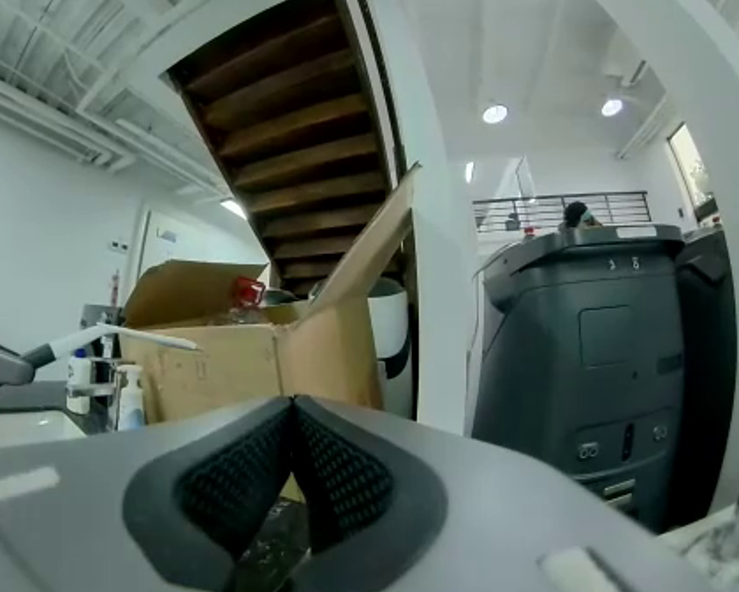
Tell me how far into the scene the surface at x=102, y=228 sits, measured from the camera. Report lengths in feet. Number only.
=> 5.4
depth of the surface at x=359, y=106
Report lengths in feet. Number only.
=> 4.6
How far apart are the surface at x=315, y=238 and the surface at x=64, y=295 in real space, point to point? Report lengths in feet. Number only.
=> 7.7
Tell me if the surface at x=250, y=131 is nearer to the camera than 10 feet. Write 1 for yes and 0 for no.
=> 1
I'd like the distance from the camera to the surface at x=64, y=295. Report lengths in feet. Number only.
=> 4.3
